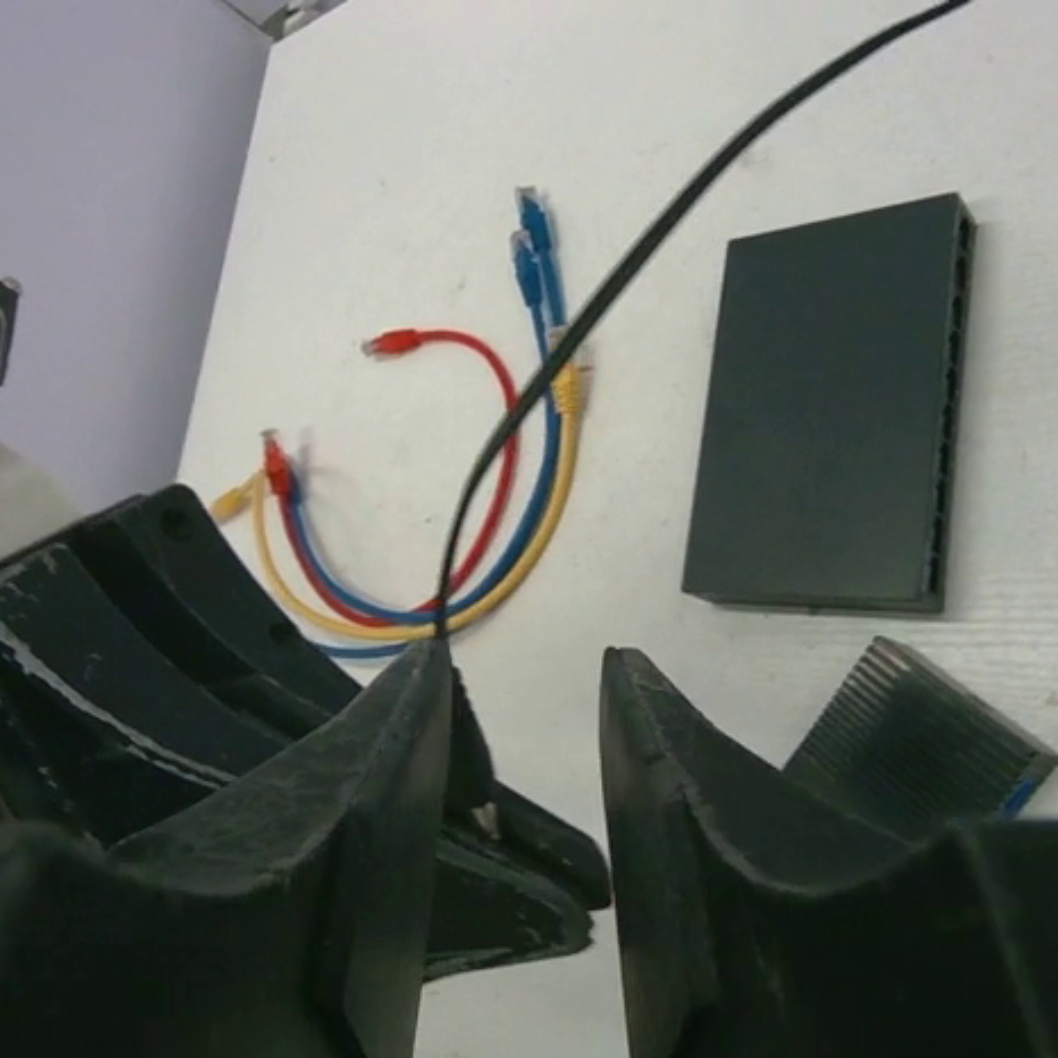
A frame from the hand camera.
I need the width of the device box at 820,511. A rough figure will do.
100 millimeters
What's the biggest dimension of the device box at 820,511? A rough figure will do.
159 millimeters
